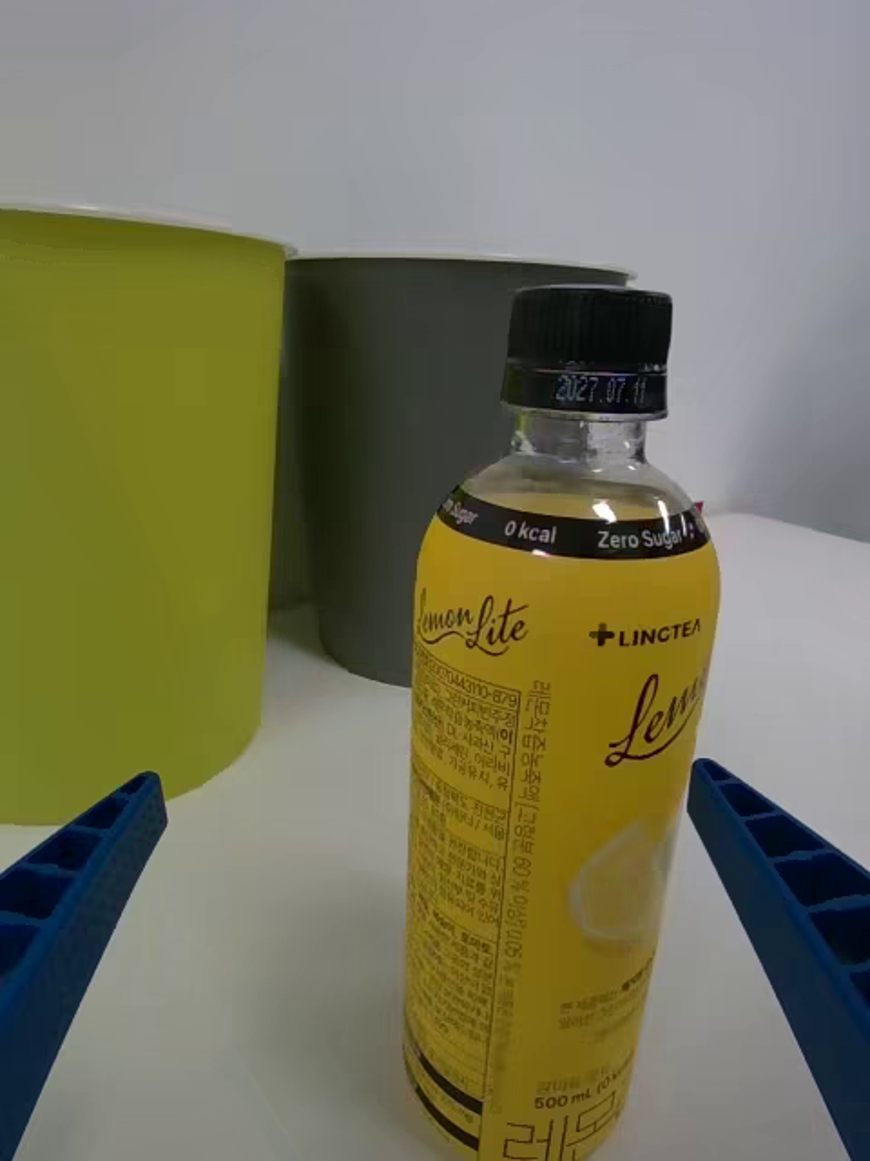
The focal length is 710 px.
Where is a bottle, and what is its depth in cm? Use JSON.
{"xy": [555, 762], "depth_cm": 13.2}
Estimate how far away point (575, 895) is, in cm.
14.4
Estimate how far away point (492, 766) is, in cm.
13.7
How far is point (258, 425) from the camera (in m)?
0.296
